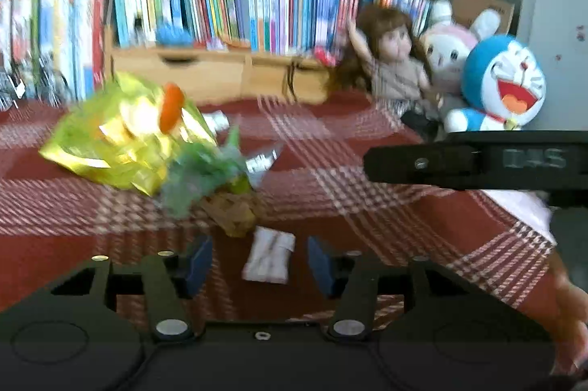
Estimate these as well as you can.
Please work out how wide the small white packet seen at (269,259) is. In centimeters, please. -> 2.6 cm
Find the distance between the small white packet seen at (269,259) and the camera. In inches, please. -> 7.3 in
